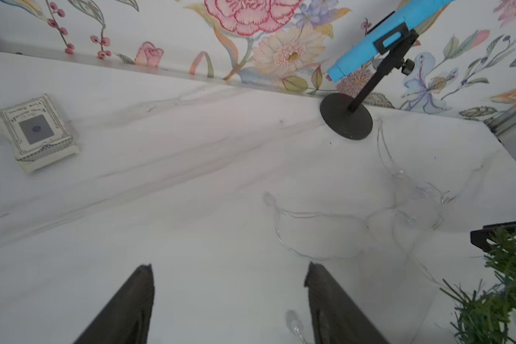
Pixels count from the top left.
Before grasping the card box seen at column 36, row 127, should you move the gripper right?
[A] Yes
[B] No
[B]
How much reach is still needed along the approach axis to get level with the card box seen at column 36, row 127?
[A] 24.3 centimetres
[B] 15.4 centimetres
[A]
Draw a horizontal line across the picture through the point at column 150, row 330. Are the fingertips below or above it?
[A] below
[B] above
[B]
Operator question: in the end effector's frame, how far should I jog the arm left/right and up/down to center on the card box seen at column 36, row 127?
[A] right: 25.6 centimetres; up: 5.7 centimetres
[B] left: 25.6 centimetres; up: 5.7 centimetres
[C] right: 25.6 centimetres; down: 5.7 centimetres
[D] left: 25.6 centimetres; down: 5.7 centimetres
[D]
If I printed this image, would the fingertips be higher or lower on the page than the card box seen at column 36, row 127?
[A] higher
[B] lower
[B]
